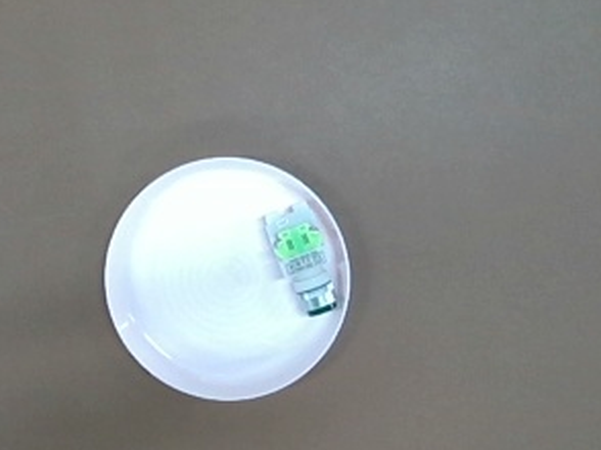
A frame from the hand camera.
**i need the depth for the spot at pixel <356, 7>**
59.7 cm

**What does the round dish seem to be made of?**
Probably plastic.

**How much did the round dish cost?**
Can't tell from the photo.

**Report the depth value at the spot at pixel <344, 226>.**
60.8 cm

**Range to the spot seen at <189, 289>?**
60.1 cm

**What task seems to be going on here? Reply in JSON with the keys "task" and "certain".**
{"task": "placing a small grey and green object on a plate, or picking it up from there", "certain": false}

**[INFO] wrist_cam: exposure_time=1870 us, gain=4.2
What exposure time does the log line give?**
1870 us

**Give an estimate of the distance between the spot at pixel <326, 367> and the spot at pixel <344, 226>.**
11.1 cm

